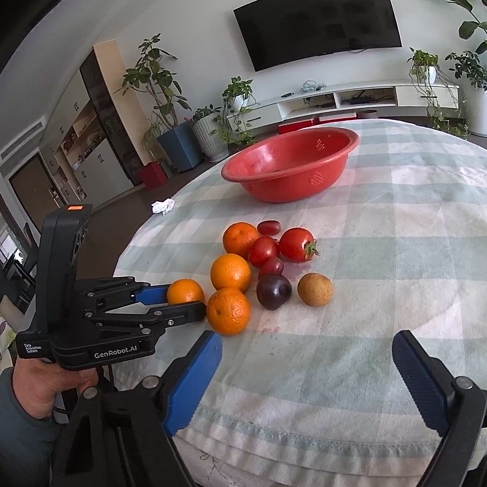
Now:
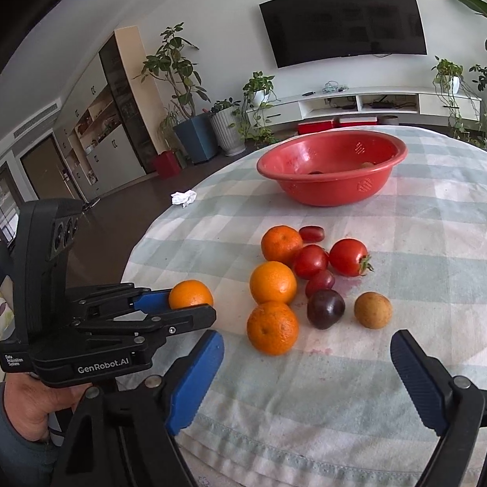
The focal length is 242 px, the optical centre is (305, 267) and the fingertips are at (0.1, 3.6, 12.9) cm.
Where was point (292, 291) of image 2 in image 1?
[246, 278]
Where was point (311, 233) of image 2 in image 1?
[268, 226]
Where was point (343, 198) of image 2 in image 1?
[298, 192]
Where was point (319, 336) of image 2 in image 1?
[270, 316]
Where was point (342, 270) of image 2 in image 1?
[290, 257]
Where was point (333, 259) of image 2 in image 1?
[282, 247]
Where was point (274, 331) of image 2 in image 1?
[225, 311]
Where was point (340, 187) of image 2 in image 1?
[293, 183]
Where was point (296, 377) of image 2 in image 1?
[249, 353]
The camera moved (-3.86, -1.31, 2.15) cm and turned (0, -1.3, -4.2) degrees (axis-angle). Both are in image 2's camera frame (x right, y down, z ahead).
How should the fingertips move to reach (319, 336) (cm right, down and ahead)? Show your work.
Match in image 1: (270, 316)
Lens distortion: small
Corrected for the turn = (270, 316) rotated by (0, 1.3, 4.2) degrees = (272, 313)
Shift in x = 272 - 319 = -47 px
Pixels from centre = 272 - 305 = -33 px
Depth = (focal length * move right - pixels from centre * move ahead) / shift = (242 * (-3.86) - (-33) * 2.15) / (-47) = (-934.12 - (-70.95)) / (-47) = -863.17 / (-47) = 18.4 cm
Right of the camera ≈ 1.1 cm
Down from the camera ≈ 5.4 cm
Offset = (right, down, depth) - fingertips = (1.1, 5.4, 18.4) - (0.1, 3.6, 12.9) = (1.0, 1.8, 5.5) cm
Is that point where the fingertips would close? no
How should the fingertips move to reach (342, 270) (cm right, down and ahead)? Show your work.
Match in image 1: (290, 257)
Lens distortion: small
Corrected for the turn = (290, 257) rotated by (0, 1.3, 4.2) degrees = (296, 256)
Shift in x = 296 - 342 = -46 px
Pixels from centre = 296 - 305 = -9 px
Depth = (focal length * move right - pixels from centre * move ahead) / shift = (242 * (-3.86) - (-9) * 2.15) / (-46) = (-934.12 - (-19.35)) / (-46) = -914.77 / (-46) = 19.9 cm
Right of the camera = (x - centre x) * depth / focal length = (342 - 305) * 19.9 / 242 = 3.0 cm
Down from the camera = (y - centre y) * depth / focal length = (270 - 267) * 19.9 / 242 = 0.2 cm
Offset = (right, down, depth) - fingertips = (3.0, 0.2, 19.9) - (0.1, 3.6, 12.9) = (2.9, -3.4, 7.0) cm
Is that point where the fingertips would close? no
